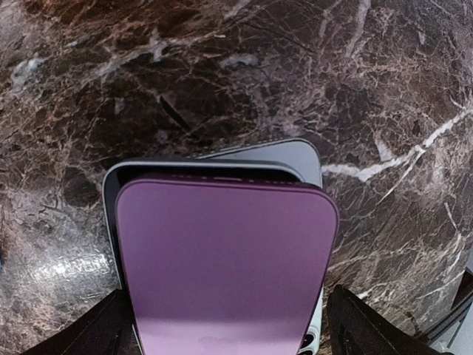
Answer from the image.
The hand-frame displacement from the fingertips to the purple phone case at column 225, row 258 is 0.2 centimetres to the left, 3.0 centimetres up and 0.2 centimetres back.
